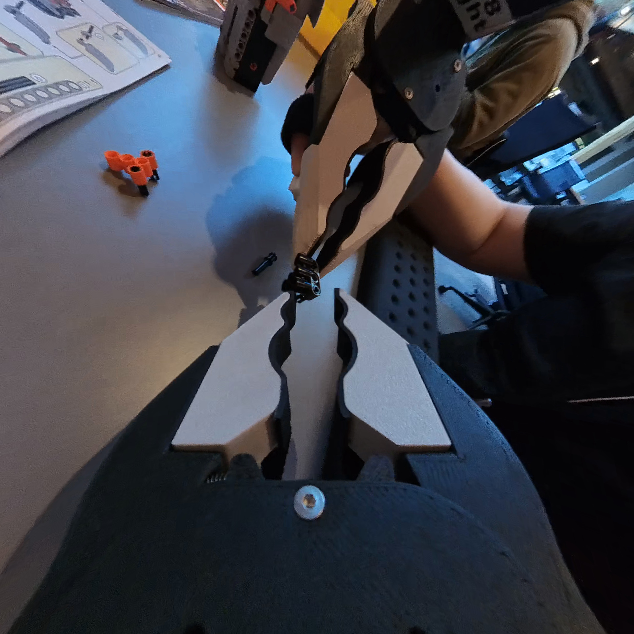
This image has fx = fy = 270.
Of pixel <377, 41> and the loose black pin near <264, 264>, the camera is closer to pixel <377, 41>.
From the viewpoint of this photo, the black assembly near <306, 276> is 14.4 cm away.
Between pixel <299, 617> and pixel <183, 423>, the one more in the foreground is pixel <299, 617>.
